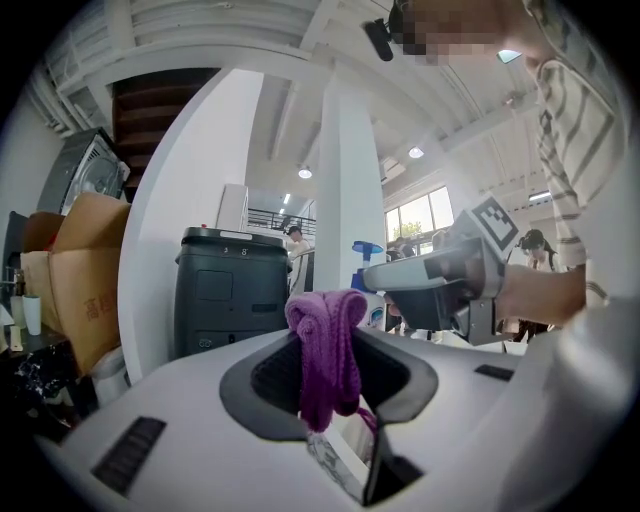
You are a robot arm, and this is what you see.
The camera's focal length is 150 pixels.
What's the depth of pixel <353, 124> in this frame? I'd estimate 0.61m.
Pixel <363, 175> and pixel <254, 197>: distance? About 5.77m.
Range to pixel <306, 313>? The camera is 0.10m from pixel <306, 313>.
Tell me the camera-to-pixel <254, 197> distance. Pixel <254, 197> sits about 5.27m away.
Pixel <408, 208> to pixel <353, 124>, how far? It comes to 6.19m.
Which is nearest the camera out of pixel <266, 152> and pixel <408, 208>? Pixel <266, 152> is closest.
